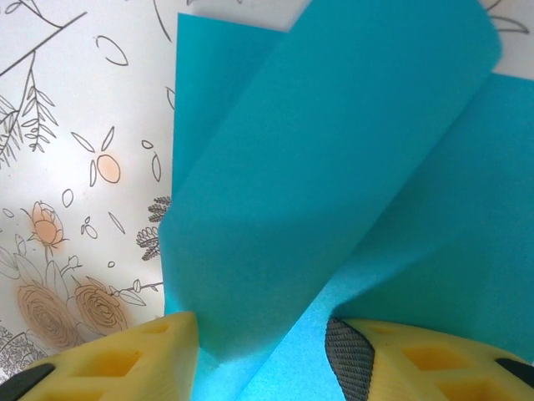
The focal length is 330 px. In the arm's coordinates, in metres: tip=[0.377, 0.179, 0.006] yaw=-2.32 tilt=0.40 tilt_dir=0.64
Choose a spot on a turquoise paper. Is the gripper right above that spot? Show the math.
Turquoise paper: at (349, 96)
Spot straight below the gripper: (273, 324)
Gap right in the picture ~ 0.017 m
Gap up in the picture ~ 0.062 m
Picture right, in the arm's axes = (cos(yaw), sin(yaw)) = (cos(-2.32), sin(-2.32)) = (-0.681, -0.732)
Picture up, in the arm's axes = (-sin(yaw), cos(yaw)) = (0.732, -0.681)
Move = gap right * picture right + gap up * picture up = 0.017 * (-0.681, -0.732) + 0.062 * (0.732, -0.681) = (0.034, -0.055) m
New position = tip + move = (0.377, 0.179) + (0.034, -0.055) = (0.411, 0.124) m
Distance to move = sqrt(0.034**2 + (-0.055)**2) = 0.065 m
Lined up (within 0.02 m)? 0.065 >= 0.02, so no
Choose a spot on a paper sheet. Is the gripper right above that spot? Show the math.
Paper sheet: at (88, 66)
Spot straight below the gripper: (273, 324)
Gap right in the picture ~ -0.054 m
Gap up in the picture ~ 0.070 m
Picture right, in the arm's axes = (cos(yaw), sin(yaw)) = (cos(-2.32), sin(-2.32)) = (-0.681, -0.732)
Picture up, in the arm's axes = (-sin(yaw), cos(yaw)) = (0.732, -0.681)
Move = gap right * picture right + gap up * picture up = -0.054 * (-0.681, -0.732) + 0.070 * (0.732, -0.681) = (0.088, -0.008) m
New position = tip + move = (0.377, 0.179) + (0.088, -0.008) = (0.465, 0.171) m
Distance to move = sqrt(0.088**2 + (-0.008)**2) = 0.088 m
Lined up (within 0.02 m)? 0.088 >= 0.02, so no
